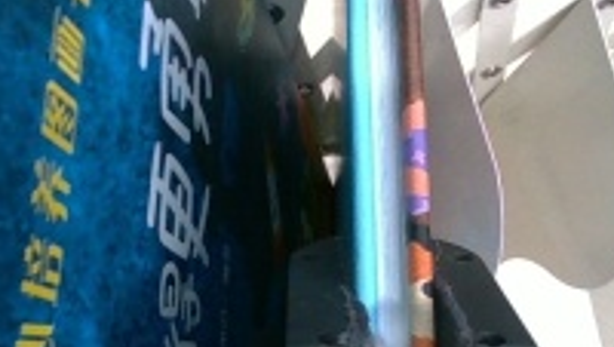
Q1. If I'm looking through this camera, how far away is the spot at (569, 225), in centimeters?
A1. The depth is 26.3 cm.

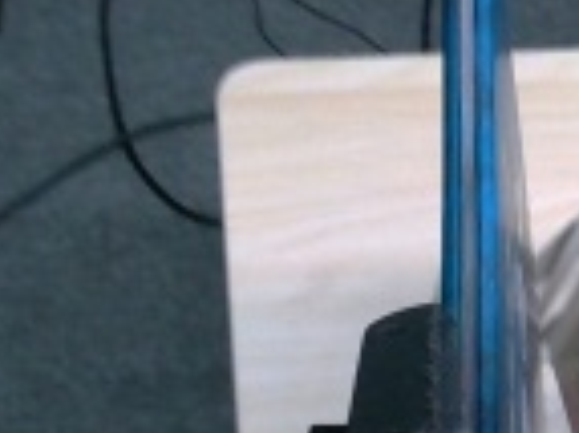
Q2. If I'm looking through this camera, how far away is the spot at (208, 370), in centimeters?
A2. The depth is 109.1 cm.

